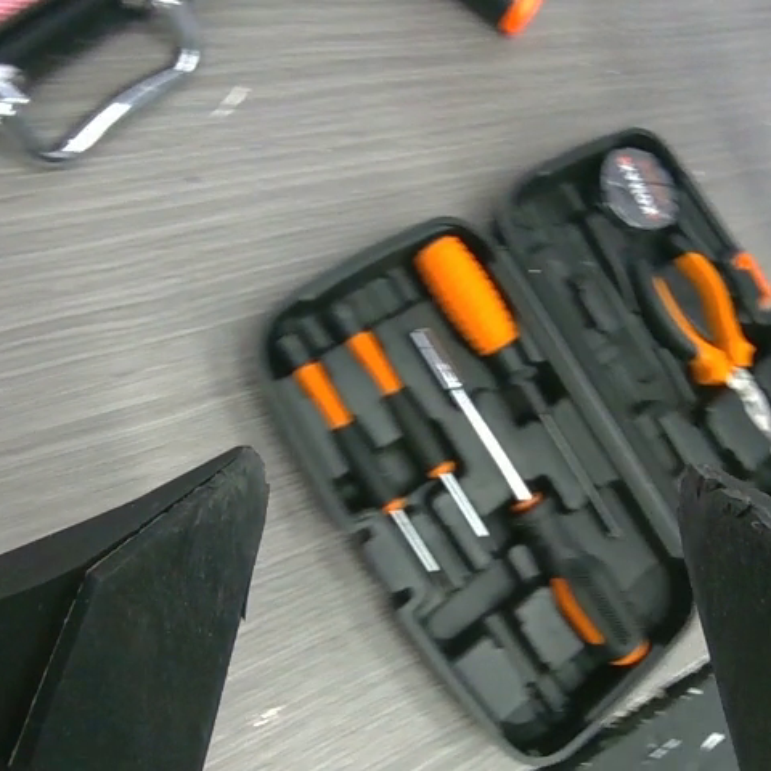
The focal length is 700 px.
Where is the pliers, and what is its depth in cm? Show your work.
Location: (718, 357)
Opposite edges: (689, 375), (753, 346)
Size in the image = √((753 - 689)² + (375 - 346)²) = 70 px
Real size ≈ 4.6 cm
Distance = focal length · real size / size in the image = 700 · 4.6 / 70 = 46.0 cm
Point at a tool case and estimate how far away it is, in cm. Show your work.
Location: (614, 426)
Opposite edges: (430, 221), (691, 617)
Size in the image = √((691 - 430)² + (617 - 221)²) = 474 px
Real size ≈ 24.9 cm
Distance = focal length · real size / size in the image = 700 · 24.9 / 474 = 36.8 cm
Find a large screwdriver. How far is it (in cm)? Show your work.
Location: (591, 601)
Opposite edges: (411, 332), (632, 664)
Size in the image = √((632 - 411)² + (664 - 332)²) = 399 px
Real size ≈ 19.9 cm
Distance = focal length · real size / size in the image = 700 · 19.9 / 399 = 34.9 cm
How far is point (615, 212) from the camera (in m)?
0.410
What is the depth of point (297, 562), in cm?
32.3
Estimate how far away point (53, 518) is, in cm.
28.6
